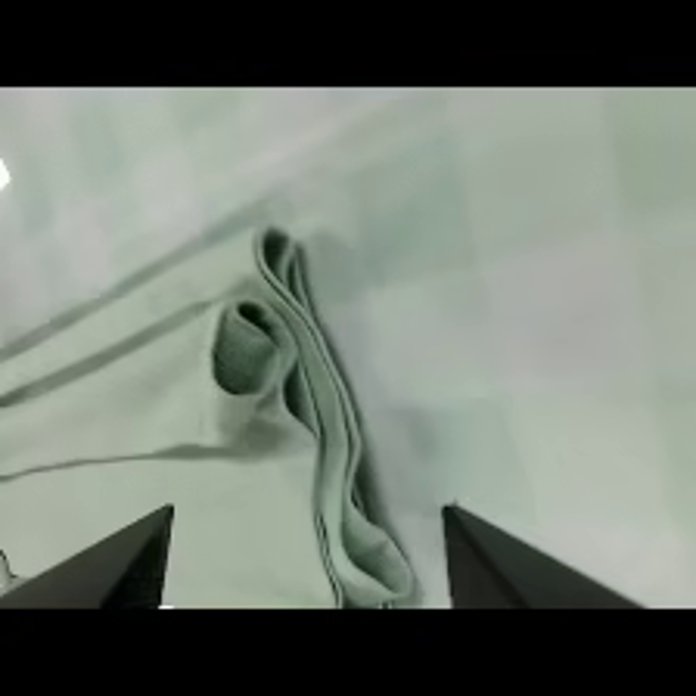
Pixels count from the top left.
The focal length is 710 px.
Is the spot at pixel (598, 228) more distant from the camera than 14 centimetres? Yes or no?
yes

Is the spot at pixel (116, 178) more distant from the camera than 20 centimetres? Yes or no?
yes

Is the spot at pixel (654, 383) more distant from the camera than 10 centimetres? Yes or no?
yes

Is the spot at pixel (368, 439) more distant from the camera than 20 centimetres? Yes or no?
yes

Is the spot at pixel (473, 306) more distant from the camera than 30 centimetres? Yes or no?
no

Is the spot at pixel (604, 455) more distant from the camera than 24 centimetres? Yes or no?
no

